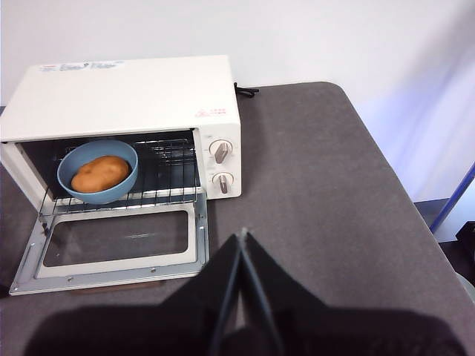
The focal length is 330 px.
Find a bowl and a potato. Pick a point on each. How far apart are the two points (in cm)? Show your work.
Bowl: pixel (121, 187), depth ≈ 51.4 cm
Potato: pixel (100, 171), depth ≈ 51.3 cm
Gap across the image ≈ 3.9 cm
Depth gap = 51.4 - 51.3 = 0.1 cm
Straight-line distance = √(gap across the image² + depth gap²) = √(3.9² + 0.1²) = 3.9 cm
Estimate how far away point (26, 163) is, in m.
0.50
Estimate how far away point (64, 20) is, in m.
0.72
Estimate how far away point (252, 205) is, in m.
0.65
